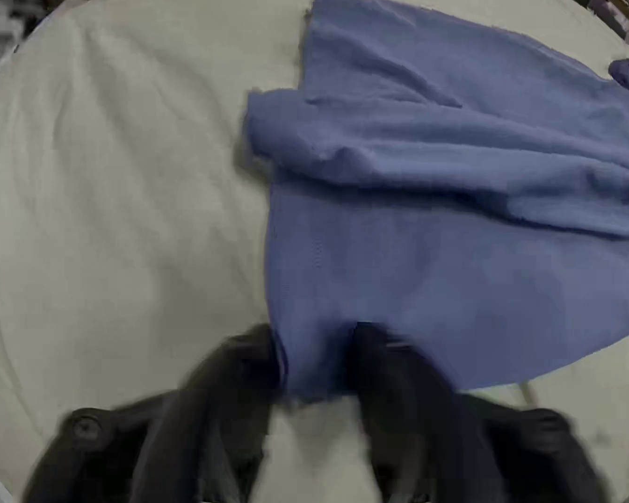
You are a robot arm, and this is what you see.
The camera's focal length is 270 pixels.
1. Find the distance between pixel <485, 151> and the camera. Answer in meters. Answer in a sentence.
From the viewpoint of this photo, pixel <485, 151> is 0.108 meters away.
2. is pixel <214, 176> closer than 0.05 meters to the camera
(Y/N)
N
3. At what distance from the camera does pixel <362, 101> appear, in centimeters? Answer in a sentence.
Along the camera's viewing axis, pixel <362, 101> is 11.0 centimeters out.
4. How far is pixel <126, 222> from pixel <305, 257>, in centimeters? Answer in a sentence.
Pixel <126, 222> and pixel <305, 257> sit about 9.1 centimeters from each other.
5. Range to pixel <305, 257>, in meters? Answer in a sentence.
The z-distance from the camera to pixel <305, 257> is 0.109 meters.
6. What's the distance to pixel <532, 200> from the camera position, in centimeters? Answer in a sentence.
The range from the camera to pixel <532, 200> is 11.2 centimeters.
